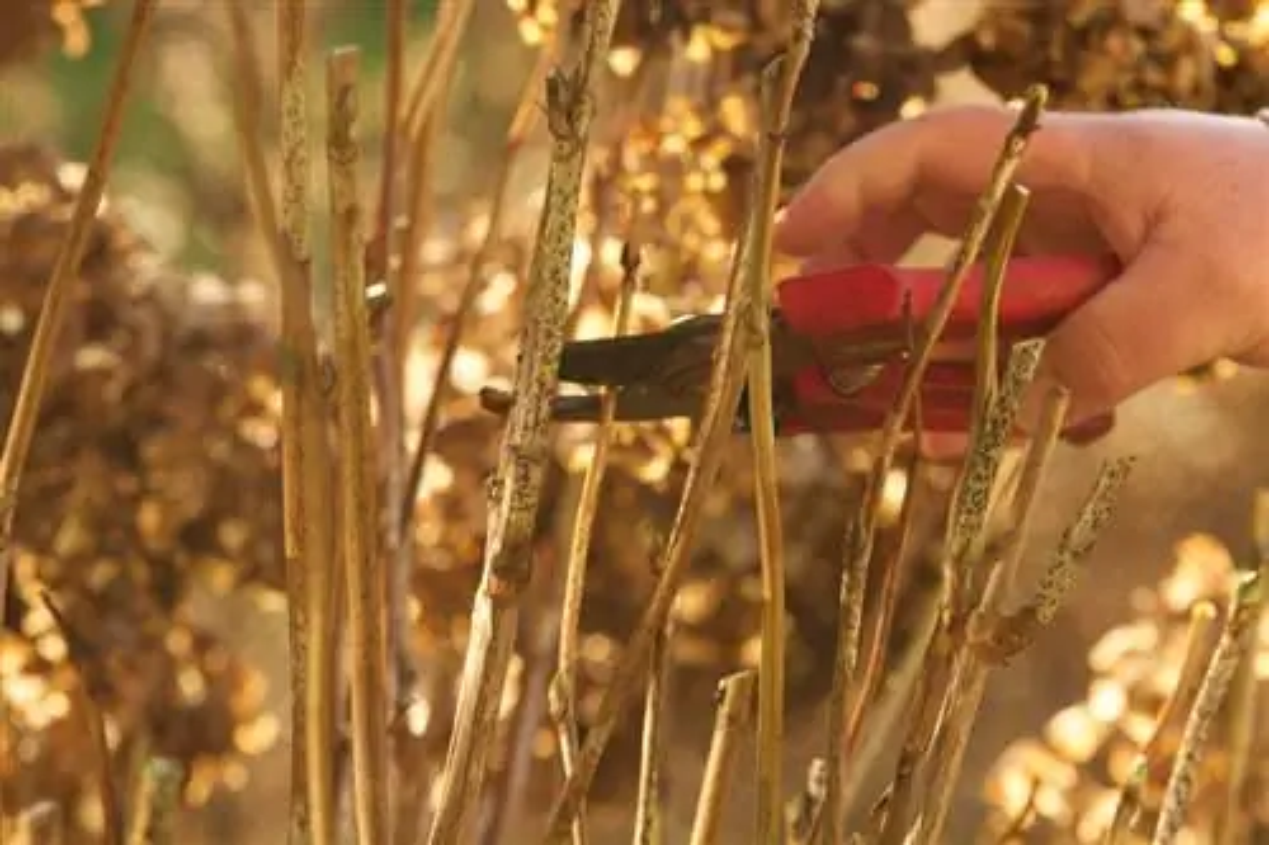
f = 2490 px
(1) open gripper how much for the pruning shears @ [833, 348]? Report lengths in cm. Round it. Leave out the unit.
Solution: 4
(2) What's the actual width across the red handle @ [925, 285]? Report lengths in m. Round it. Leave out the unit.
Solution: 0.02
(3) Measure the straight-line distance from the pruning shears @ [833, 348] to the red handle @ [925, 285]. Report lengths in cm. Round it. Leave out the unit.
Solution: 3
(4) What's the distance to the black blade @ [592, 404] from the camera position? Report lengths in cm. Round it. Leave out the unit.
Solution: 70
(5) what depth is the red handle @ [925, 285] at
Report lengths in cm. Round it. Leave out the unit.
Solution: 69
